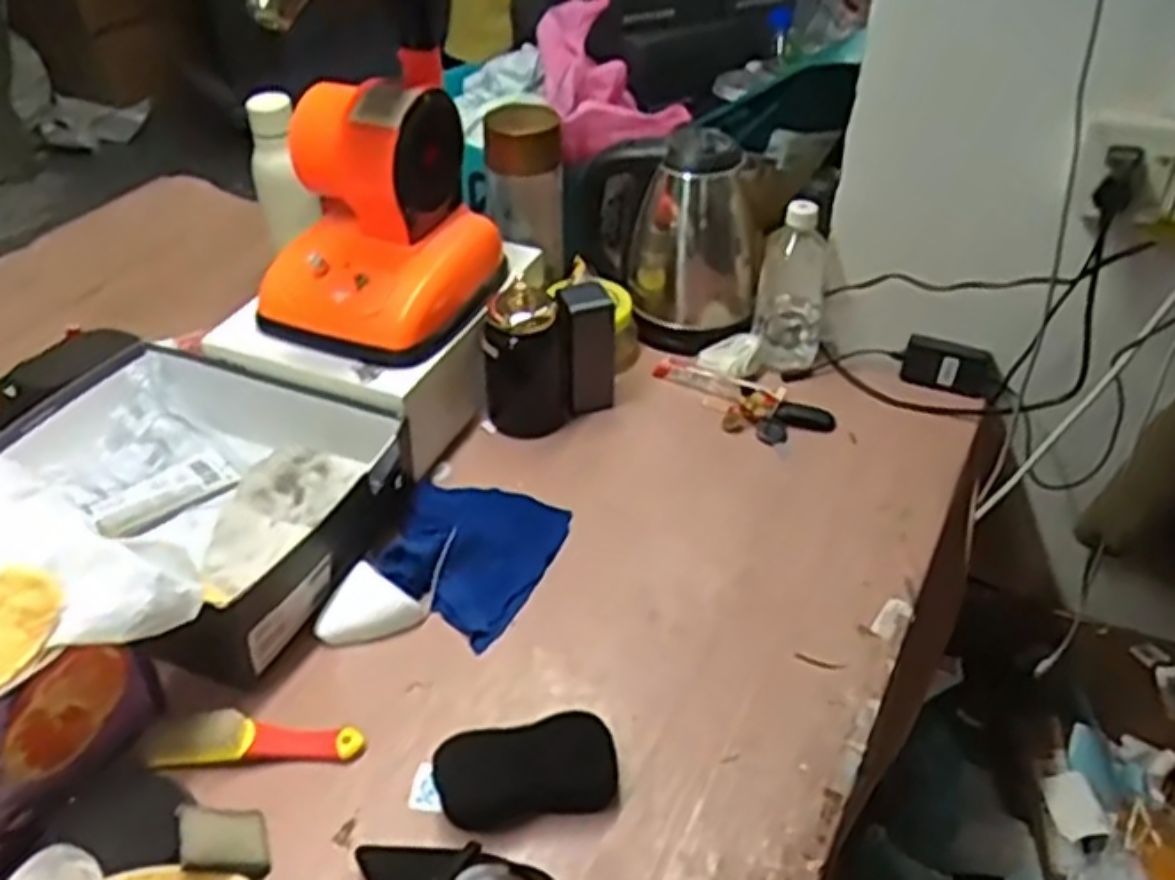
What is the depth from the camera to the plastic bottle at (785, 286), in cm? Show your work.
Edge pixels: (802, 198), (782, 375)
Actual span parallel to the image plane: about 19.2 cm
Apparent span = sqrt((802 - 782)^2 + (375 - 198)^2) = 178 px
Focal length: about 1030 px
Depth = focal length * actual span / apparent span = 1030 * 19.2 / 178 = 111.1 cm
